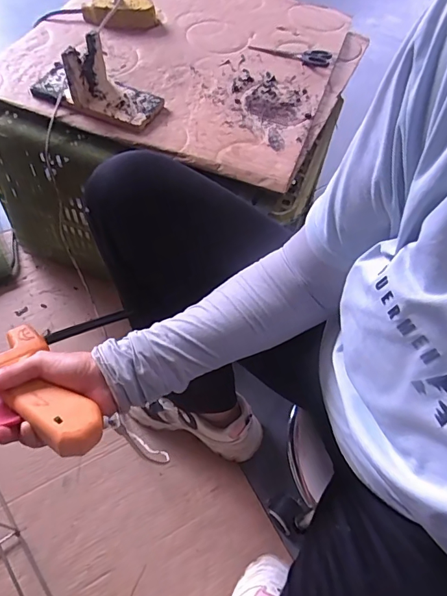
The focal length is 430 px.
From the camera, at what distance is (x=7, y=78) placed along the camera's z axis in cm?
70.4

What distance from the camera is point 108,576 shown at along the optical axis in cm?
64.4

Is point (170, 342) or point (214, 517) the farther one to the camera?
point (214, 517)

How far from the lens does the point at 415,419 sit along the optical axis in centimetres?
28.0

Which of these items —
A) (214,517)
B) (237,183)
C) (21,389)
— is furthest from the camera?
(214,517)

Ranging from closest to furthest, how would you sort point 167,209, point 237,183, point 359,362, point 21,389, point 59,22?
point 359,362
point 21,389
point 167,209
point 237,183
point 59,22

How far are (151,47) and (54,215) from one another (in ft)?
1.220

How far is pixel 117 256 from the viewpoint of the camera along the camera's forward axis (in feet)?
1.490

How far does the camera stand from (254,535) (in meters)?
0.690

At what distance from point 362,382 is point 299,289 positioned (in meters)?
0.116

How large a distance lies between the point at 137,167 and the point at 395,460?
0.375 meters

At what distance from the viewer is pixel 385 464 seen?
30.5 centimetres

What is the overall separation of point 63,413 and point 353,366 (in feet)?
0.792

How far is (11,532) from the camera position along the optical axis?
65.4cm

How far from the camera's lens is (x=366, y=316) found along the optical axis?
0.308 metres

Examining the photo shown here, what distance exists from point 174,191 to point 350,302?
0.228m

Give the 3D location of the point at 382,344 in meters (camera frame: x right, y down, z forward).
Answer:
(0.109, 0.032, 0.297)

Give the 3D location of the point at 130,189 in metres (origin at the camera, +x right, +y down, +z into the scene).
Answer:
(-0.098, -0.115, 0.455)

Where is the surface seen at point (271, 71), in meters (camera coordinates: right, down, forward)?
(0.085, -0.401, 0.762)

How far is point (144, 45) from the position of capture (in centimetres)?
78.5

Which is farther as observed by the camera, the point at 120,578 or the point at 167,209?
the point at 120,578

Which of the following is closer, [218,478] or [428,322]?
[428,322]

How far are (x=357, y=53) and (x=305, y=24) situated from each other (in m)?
0.119
